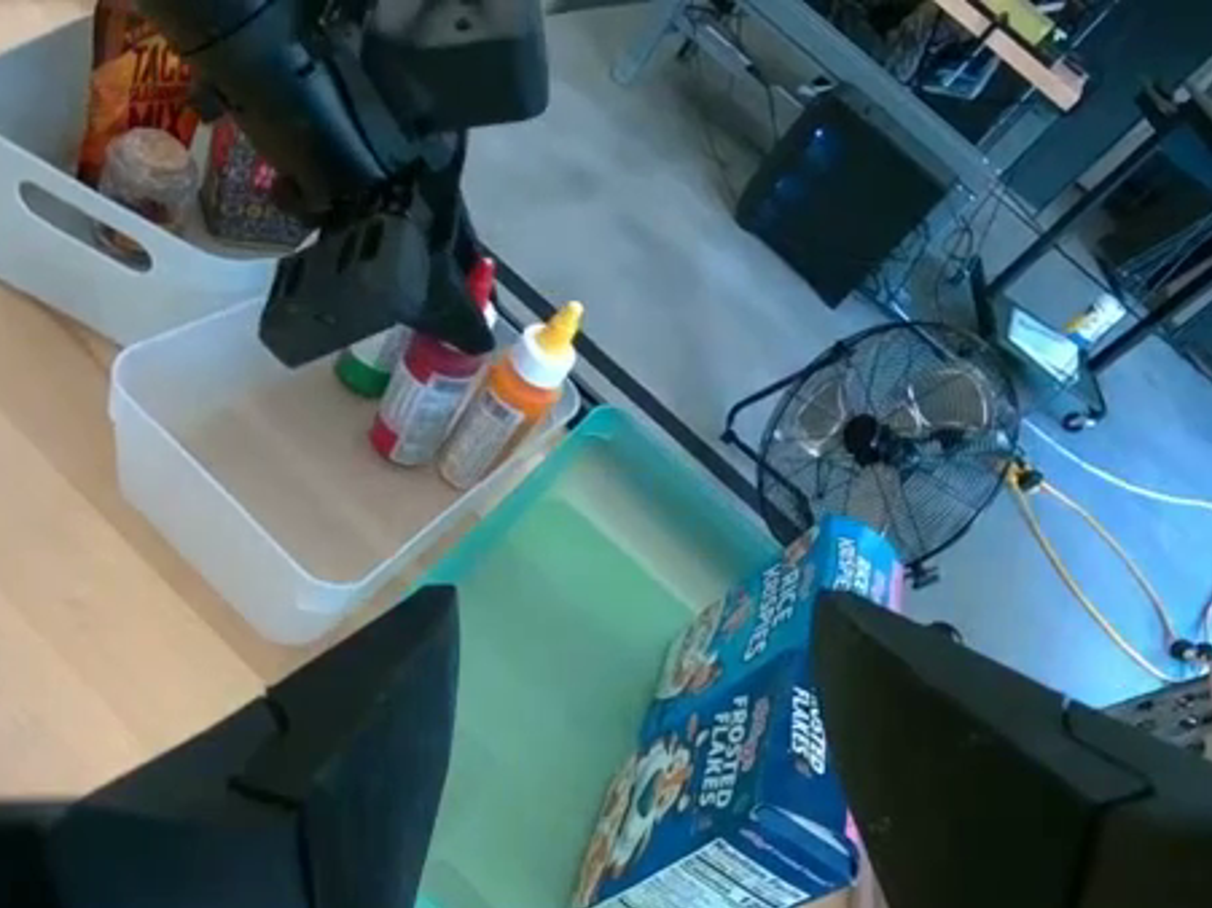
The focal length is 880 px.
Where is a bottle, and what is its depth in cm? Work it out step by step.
Location: (517, 398)
Edge pixels: (489, 373), (542, 418)
Size in pixels = √((542 - 489)² + (418 - 373)²) = 70 px
Actual size ≈ 3.3 cm
Depth = focal length × actual size / size in pixels = 880 × 3.3 / 70 = 41.5 cm
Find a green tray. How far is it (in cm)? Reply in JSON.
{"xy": [616, 541], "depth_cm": 48.1}
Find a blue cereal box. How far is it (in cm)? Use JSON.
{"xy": [724, 831], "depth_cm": 27.9}
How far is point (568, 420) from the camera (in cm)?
43.9
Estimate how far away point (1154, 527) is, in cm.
293.5
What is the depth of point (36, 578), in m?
0.326
